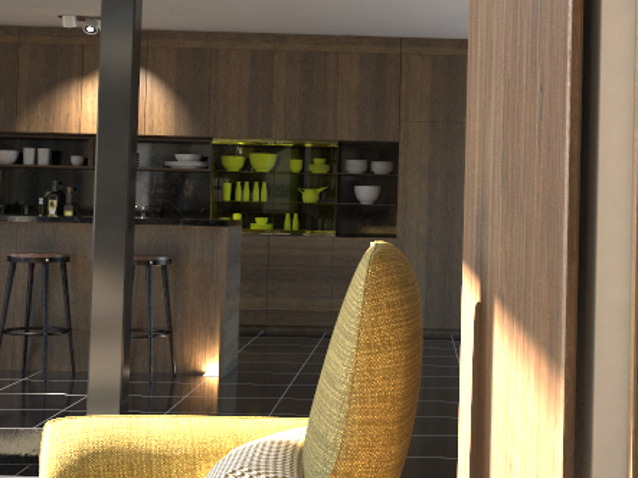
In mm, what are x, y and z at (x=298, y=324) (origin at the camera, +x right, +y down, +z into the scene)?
(-171, 766, 11662)

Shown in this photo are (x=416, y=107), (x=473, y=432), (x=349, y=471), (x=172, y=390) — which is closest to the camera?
(x=349, y=471)

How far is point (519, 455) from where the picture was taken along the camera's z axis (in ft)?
5.27

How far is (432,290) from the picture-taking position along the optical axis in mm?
11562

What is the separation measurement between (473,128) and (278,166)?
8995 millimetres

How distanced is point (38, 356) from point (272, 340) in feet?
8.30

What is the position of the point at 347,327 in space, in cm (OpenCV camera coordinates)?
(5, 16, 237)

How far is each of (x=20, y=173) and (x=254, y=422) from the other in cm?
1002

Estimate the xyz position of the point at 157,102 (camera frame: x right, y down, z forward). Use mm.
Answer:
(-1445, -1234, 11699)

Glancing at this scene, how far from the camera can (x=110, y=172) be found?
679cm

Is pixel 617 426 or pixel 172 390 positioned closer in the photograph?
pixel 617 426

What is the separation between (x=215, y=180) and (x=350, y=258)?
4.99 ft

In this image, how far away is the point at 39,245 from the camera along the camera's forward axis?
8.87 metres

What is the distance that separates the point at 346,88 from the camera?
11565 mm

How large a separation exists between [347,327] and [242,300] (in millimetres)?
9350

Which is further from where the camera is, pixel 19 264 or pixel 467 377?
pixel 19 264

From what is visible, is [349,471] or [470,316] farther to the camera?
[470,316]

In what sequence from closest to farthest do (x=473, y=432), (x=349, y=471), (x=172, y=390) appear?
(x=349, y=471) < (x=473, y=432) < (x=172, y=390)

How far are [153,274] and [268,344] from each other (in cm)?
202

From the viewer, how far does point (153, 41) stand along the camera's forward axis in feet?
38.3

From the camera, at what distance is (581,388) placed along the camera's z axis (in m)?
1.27

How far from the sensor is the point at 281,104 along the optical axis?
11.6 metres

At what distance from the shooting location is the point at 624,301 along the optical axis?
46.2 inches
